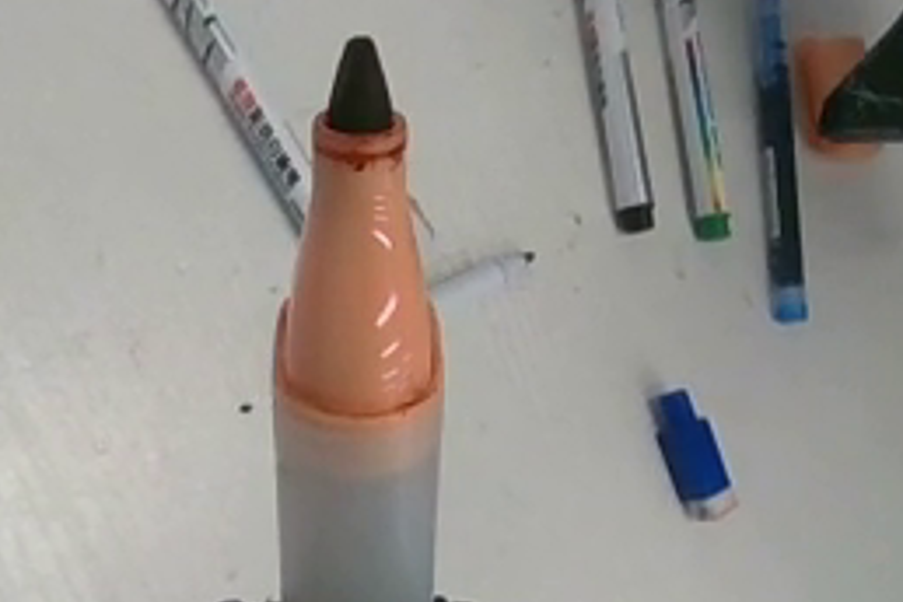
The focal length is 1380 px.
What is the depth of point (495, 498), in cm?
38.4
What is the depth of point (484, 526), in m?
0.382
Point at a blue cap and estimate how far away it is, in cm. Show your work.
Position in the image: (684, 435)
Edge pixels: (667, 392), (715, 516)
Size in the image = √((715 - 667)² + (516 - 392)²) = 133 px
Real size ≈ 4.0 cm
Depth = focal length × real size / size in the image = 1380 × 4.0 / 133 = 41.5 cm
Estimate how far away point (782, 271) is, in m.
0.446
